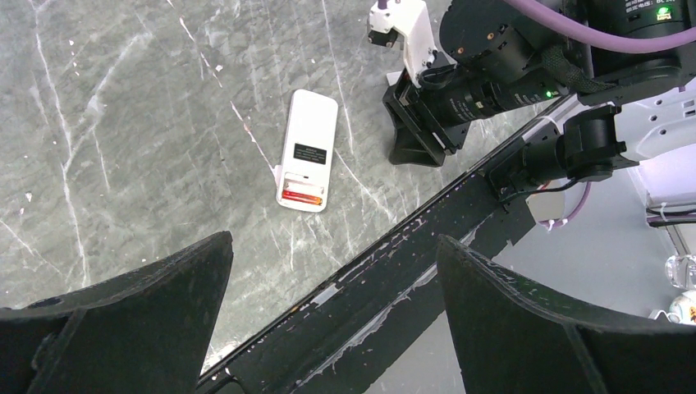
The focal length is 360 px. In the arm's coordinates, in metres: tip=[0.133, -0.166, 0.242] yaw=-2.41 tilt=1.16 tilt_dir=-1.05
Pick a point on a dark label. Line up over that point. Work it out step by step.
Dark label: pixel (308, 153)
Spot straight below the gripper: (237, 261)
Gap right in the picture ~ 0.062 m
Gap up in the picture ~ 0.117 m
Picture right, in the arm's axes = (cos(yaw), sin(yaw)) = (cos(-2.41), sin(-2.41)) = (-0.744, -0.668)
Picture up, in the arm's axes = (-sin(yaw), cos(yaw)) = (0.668, -0.744)
Move = gap right * picture right + gap up * picture up = 0.062 * (-0.744, -0.668) + 0.117 * (0.668, -0.744) = (0.032, -0.128) m
Target = tip + move = (0.133, -0.166) + (0.032, -0.128) = (0.165, -0.294) m
Length of the move = sqrt(0.032**2 + (-0.128)**2) = 0.132 m
Lined up already (within 0.02 m)? 0.132 >= 0.02, so no
